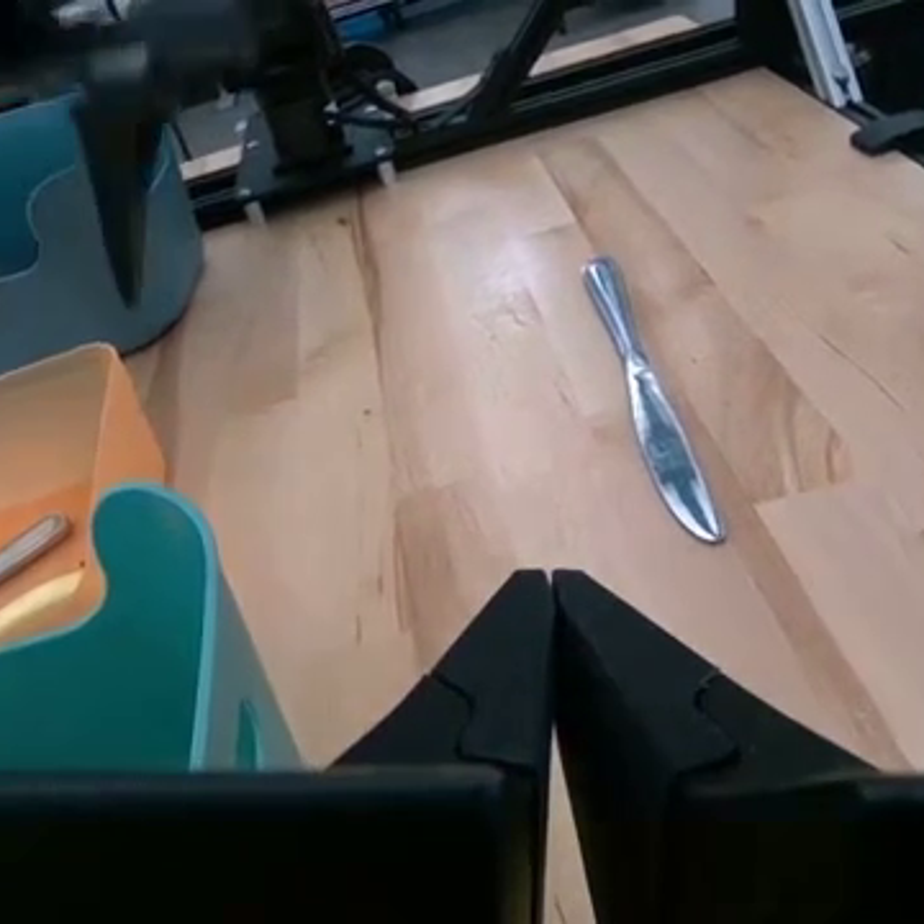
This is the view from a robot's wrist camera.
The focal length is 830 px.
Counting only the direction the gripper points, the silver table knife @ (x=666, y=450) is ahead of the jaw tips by 24.5 centimeters.
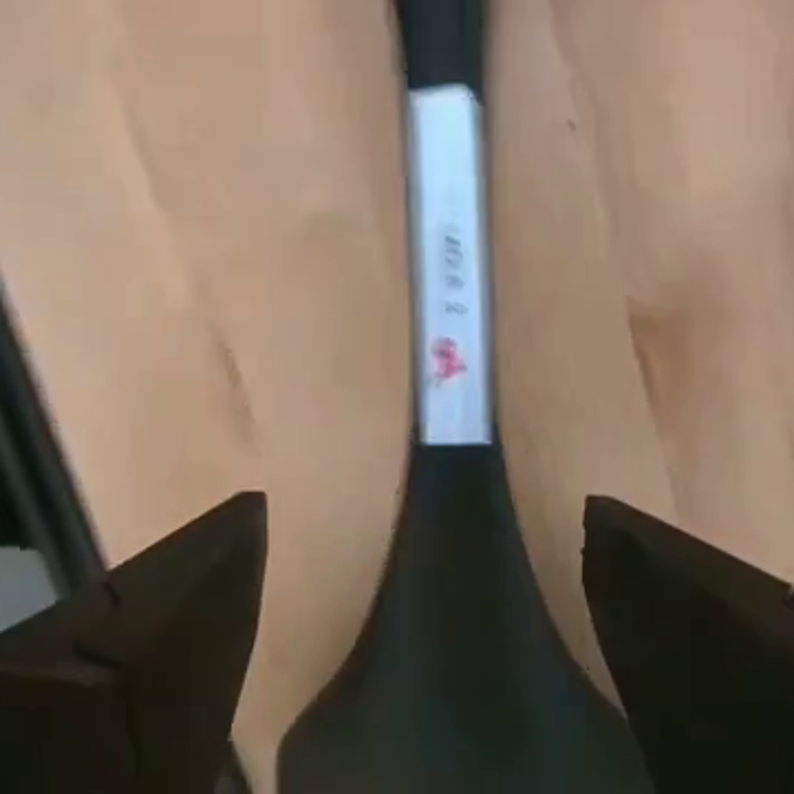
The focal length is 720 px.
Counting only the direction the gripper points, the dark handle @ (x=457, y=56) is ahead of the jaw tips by 5.2 centimeters.
